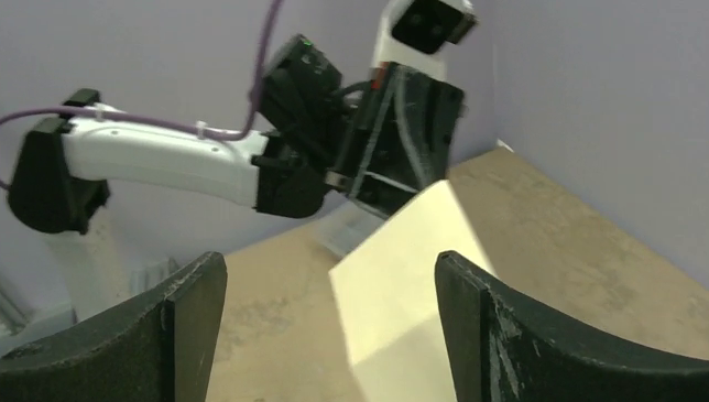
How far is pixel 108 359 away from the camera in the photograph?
73 millimetres

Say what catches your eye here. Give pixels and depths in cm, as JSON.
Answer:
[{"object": "letter", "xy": [406, 291], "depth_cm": 25.8}]

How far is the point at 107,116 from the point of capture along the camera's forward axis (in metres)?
0.442

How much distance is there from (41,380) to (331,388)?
636mm

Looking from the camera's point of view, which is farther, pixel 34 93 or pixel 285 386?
pixel 34 93

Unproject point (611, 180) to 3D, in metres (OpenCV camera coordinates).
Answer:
(0.403, -0.033, 0.763)

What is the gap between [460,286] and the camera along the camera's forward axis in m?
0.126

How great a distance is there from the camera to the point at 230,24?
771 millimetres

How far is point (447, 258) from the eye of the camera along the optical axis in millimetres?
147

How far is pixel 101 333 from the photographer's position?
0.085 meters

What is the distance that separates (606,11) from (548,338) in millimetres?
712

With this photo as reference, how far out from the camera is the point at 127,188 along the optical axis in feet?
2.790

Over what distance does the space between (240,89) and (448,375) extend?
702mm

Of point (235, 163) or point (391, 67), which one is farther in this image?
point (235, 163)

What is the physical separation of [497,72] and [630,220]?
15.25 inches

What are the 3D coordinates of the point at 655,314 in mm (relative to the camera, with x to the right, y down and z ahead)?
(394, 149, 634)

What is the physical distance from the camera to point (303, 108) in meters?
0.396

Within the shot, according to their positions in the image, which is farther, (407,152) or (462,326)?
(407,152)
